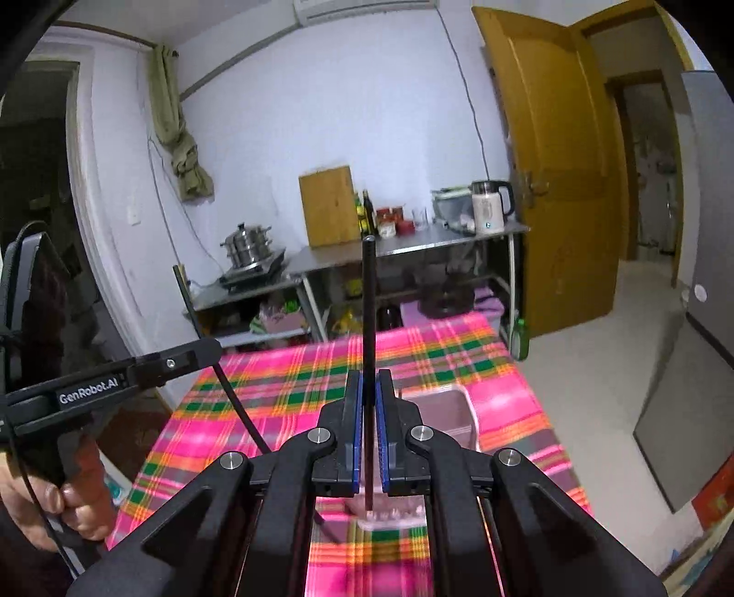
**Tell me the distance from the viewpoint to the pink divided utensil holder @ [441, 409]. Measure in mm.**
The pink divided utensil holder @ [441, 409] sits about 293 mm away.

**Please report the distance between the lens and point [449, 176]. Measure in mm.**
Approximately 1474 mm.

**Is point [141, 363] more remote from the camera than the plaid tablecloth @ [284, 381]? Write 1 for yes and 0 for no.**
0

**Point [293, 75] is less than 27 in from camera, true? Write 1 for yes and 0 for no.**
0

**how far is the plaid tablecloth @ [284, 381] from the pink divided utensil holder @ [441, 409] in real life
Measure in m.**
~0.398 m

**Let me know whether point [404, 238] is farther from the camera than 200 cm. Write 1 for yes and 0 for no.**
0

